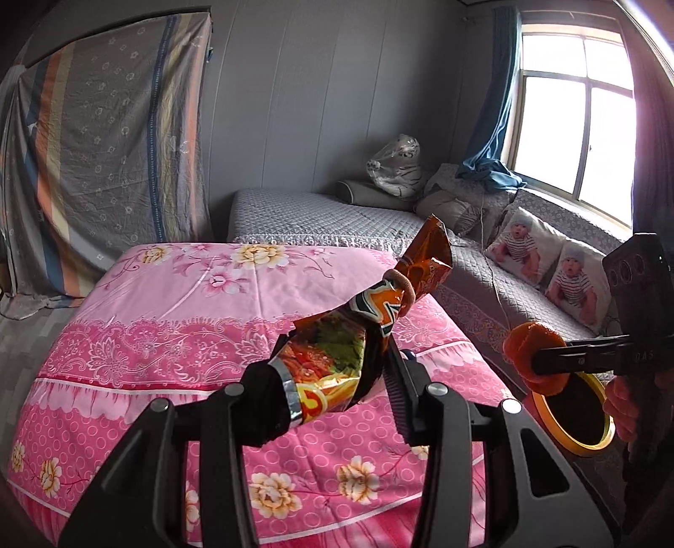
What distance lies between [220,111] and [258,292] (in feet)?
5.347

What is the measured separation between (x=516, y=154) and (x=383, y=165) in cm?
123.9

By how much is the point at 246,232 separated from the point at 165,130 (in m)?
0.741

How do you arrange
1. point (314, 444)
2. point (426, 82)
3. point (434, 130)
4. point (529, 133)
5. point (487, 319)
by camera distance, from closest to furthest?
point (314, 444) → point (487, 319) → point (529, 133) → point (426, 82) → point (434, 130)

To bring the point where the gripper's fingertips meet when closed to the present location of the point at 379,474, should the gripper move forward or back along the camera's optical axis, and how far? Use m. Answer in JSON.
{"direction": "forward", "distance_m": 0.063}

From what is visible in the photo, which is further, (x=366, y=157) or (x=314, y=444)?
(x=366, y=157)

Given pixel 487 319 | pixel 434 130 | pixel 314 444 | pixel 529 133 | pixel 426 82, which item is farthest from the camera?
pixel 434 130

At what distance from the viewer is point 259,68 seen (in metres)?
1.330

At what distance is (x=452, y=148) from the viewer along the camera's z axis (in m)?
2.203

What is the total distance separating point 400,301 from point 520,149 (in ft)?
7.989

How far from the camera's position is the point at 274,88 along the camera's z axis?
145.2 centimetres

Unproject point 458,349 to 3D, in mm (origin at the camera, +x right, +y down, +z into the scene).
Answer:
(198, 123, 375)

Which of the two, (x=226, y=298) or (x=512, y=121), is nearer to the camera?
(x=226, y=298)

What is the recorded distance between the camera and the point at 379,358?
103 mm

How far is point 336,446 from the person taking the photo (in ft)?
0.728

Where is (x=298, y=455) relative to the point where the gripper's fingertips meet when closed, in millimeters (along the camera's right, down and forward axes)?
(-37, 141, 74)

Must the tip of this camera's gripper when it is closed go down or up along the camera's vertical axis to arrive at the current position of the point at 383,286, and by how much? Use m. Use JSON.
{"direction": "up", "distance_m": 0.029}

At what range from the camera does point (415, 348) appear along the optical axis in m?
0.372

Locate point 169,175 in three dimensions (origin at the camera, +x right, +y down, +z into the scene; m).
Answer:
(-0.857, -0.506, 1.060)

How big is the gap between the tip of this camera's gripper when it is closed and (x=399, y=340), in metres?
0.279

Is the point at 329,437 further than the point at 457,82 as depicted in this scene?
No

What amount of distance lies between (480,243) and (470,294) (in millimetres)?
637

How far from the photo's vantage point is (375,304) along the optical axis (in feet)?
0.363

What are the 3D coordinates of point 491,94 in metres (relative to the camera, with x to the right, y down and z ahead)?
(1.197, -1.389, 1.371)

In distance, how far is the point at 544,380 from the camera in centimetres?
13.1

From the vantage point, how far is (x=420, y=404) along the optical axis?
0.240 ft

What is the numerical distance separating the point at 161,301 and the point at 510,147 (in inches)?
99.92
